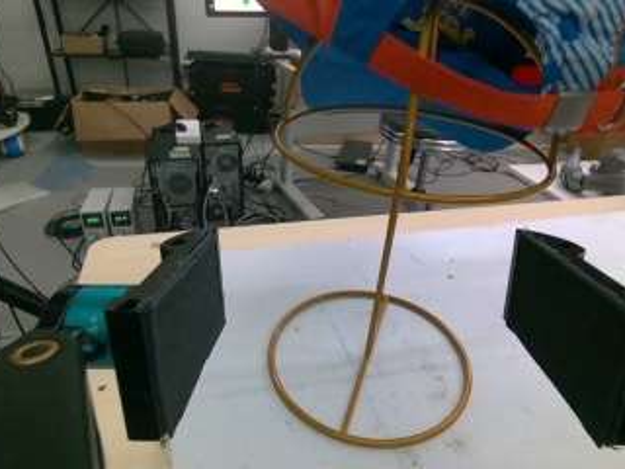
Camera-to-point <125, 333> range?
2.7 in.

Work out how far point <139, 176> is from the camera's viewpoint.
86.9 in.

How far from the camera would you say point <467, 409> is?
11.9 in.

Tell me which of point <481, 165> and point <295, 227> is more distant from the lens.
Point <481, 165>.

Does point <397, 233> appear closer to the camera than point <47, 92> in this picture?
Yes.

